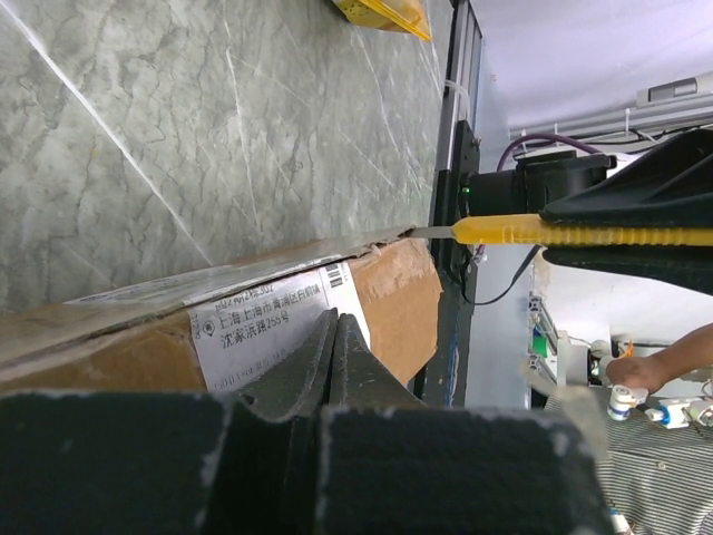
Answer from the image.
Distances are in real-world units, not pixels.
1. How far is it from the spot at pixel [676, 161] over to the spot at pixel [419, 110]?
11.1in
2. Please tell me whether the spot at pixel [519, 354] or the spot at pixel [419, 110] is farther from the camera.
the spot at pixel [519, 354]
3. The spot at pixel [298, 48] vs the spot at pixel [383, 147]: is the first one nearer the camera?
yes
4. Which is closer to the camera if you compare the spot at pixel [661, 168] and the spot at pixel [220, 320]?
the spot at pixel [220, 320]
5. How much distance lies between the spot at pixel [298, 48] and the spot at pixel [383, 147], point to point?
4.6in
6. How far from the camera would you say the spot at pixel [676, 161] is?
7.3in
